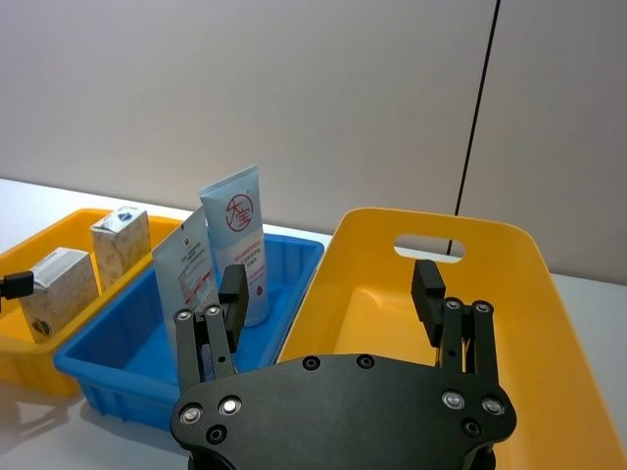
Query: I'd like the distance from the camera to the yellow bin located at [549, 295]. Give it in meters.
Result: 0.307
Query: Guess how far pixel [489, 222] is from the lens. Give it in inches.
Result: 15.1
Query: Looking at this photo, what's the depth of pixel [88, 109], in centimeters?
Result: 63.2
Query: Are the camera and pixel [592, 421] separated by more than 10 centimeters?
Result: yes
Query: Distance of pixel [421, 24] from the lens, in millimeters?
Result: 420
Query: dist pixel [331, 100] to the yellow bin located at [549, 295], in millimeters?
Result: 337
